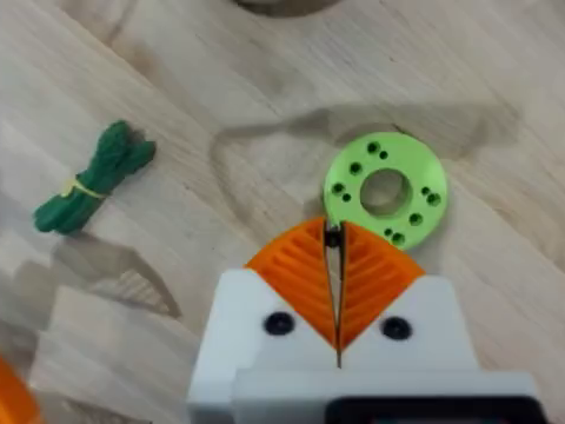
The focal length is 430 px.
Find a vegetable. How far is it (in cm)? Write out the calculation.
Position in the image: (94, 177)
Opposite edges: (54, 231), (140, 131)
Size in the image = sqrt((140 - 54)^2 + (231 - 131)^2) = 132 px
Real size: about 9.4 cm
Distance = focal length * real size / size in the image = 430 * 9.4 / 132 = 30.6 cm
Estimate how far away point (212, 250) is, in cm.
33.5
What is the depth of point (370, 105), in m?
0.318
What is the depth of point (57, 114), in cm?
31.6
